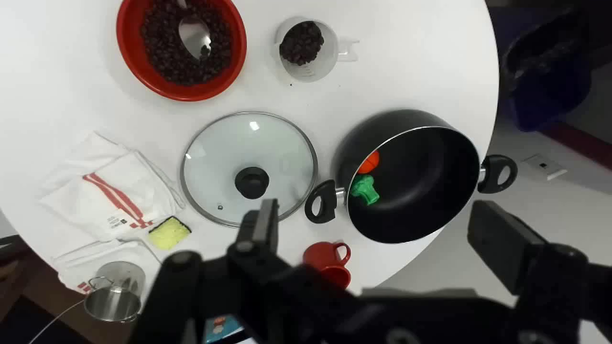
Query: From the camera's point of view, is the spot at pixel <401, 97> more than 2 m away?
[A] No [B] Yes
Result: [A] No
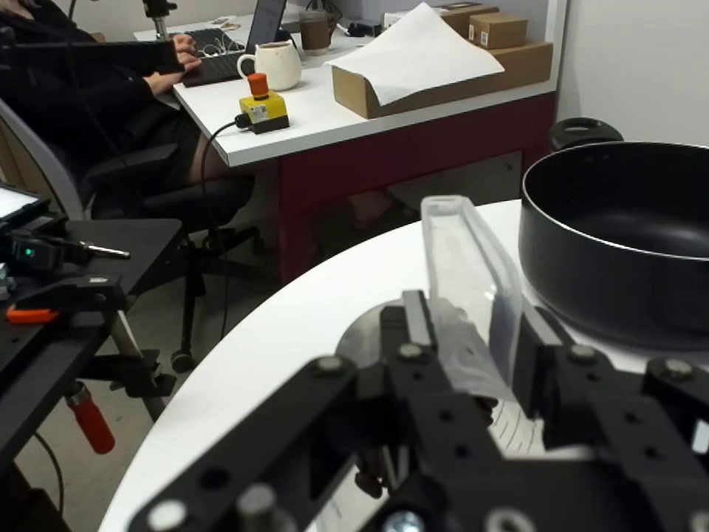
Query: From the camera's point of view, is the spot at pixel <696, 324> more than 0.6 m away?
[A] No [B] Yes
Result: [A] No
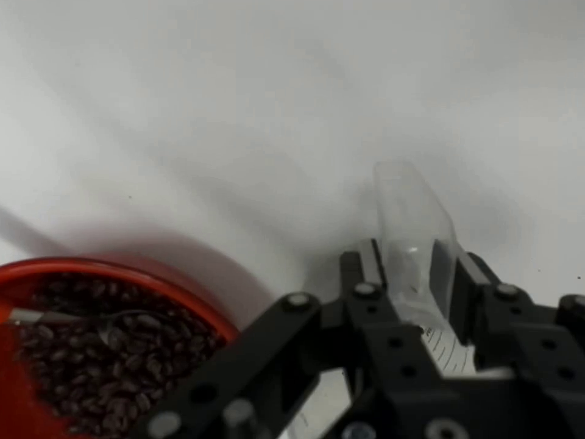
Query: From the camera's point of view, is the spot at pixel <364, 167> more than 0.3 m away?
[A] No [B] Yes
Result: [A] No
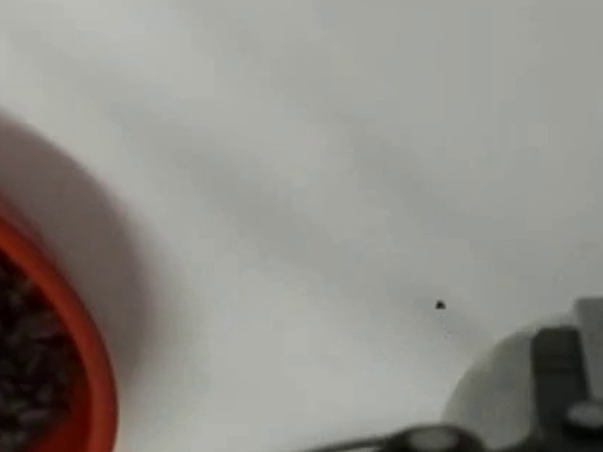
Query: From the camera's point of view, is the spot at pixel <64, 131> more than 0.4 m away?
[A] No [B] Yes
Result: [A] No
